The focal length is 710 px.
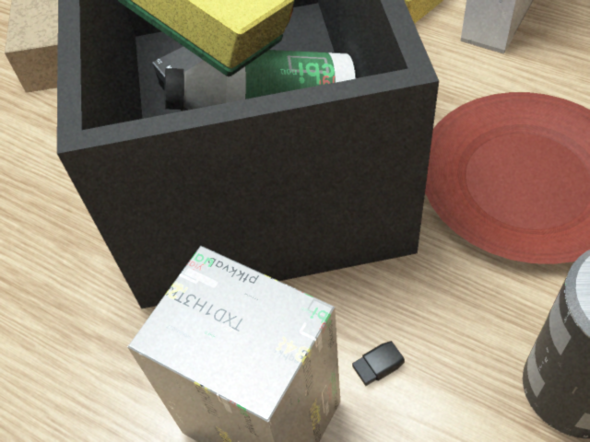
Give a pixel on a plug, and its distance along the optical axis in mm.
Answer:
(378,363), 453 mm

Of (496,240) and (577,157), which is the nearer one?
(496,240)

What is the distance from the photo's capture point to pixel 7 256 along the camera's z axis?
21.01 inches

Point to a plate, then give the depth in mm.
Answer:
[514, 176], 536 mm

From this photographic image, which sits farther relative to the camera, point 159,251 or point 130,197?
point 159,251

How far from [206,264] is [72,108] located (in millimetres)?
112

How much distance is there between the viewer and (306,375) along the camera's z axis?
34.4 cm

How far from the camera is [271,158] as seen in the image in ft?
1.294

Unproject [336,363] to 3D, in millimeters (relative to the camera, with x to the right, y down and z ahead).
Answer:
(23, 80, 397)

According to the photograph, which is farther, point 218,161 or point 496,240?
point 496,240

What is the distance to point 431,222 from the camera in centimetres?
52.3

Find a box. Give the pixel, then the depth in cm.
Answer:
[241,355], 33.2 cm

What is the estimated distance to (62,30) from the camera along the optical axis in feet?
1.360

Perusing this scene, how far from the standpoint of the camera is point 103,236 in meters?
0.423

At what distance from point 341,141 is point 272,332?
11.8 cm

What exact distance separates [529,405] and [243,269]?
0.210 m

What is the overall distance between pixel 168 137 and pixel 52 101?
1.000 ft

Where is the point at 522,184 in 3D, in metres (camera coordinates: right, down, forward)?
(0.170, -0.027, 0.531)

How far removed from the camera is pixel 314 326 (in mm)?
338

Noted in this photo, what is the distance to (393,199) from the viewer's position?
0.448 meters
